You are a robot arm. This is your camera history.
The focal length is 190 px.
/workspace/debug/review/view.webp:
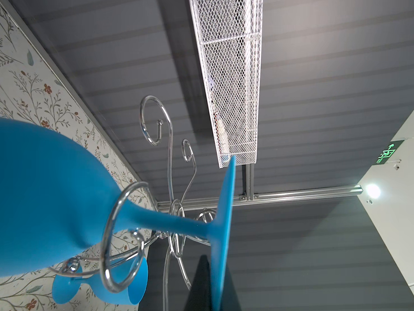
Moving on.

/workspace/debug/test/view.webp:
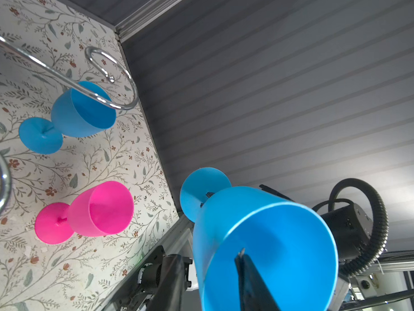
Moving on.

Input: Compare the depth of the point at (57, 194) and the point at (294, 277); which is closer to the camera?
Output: point at (294, 277)
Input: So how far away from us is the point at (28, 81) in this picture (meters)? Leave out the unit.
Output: 0.406
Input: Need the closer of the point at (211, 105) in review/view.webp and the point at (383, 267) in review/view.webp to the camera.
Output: point at (211, 105) in review/view.webp
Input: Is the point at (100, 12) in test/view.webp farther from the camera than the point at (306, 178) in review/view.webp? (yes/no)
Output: no
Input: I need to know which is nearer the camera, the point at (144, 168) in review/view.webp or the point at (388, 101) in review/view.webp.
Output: point at (388, 101) in review/view.webp
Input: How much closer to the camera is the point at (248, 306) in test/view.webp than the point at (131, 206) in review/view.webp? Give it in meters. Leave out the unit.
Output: 0.026
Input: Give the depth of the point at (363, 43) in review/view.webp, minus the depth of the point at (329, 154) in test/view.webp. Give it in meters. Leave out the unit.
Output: -0.180
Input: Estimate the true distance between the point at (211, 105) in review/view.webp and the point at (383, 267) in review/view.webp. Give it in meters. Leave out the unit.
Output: 0.825
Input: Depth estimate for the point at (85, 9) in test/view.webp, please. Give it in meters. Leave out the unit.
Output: 0.633
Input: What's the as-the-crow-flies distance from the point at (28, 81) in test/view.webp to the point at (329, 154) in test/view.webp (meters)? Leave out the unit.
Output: 0.806
